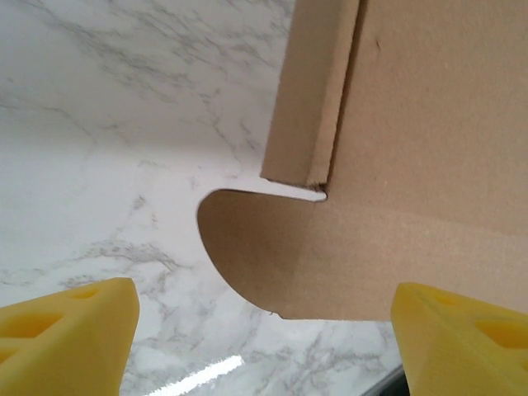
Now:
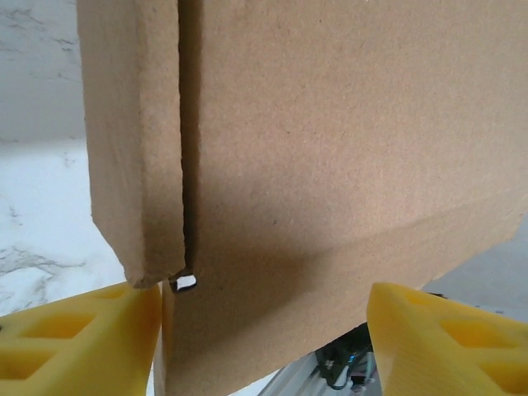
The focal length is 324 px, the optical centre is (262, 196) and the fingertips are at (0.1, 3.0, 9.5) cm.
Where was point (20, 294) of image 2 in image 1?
[149, 280]
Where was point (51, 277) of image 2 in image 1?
[169, 273]
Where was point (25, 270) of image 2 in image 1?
[155, 262]
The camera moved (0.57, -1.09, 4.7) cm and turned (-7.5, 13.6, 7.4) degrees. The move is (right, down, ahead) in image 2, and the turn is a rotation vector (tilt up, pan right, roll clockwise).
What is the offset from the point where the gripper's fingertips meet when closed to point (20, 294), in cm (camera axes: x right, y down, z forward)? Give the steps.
Match in image 1: (149, 280)
Lens distortion: small
Corrected for the turn = (149, 280) rotated by (7.5, -13.6, -7.4) degrees = (69, 263)
Disparity in x = 69 - 20 = 49 px
Pixels from centre = 69 - 262 = -193 px
Depth = (focal length * move right - pixels from centre * move ahead) / disparity = (324 * 0.57 - (-193) * 4.7) / 49 = (184.68 - (-907.1)) / 49 = 1091.78 / 49 = 22.3 cm
Right of the camera ~ -17.0 cm
Down from the camera ~ 6.8 cm
From the fingertips = (right, down, depth) - fingertips = (-17.0, 6.8, 22.3) - (0.1, 3.0, 9.5) = (-17.1, 3.8, 12.8) cm
Between the fingers? no
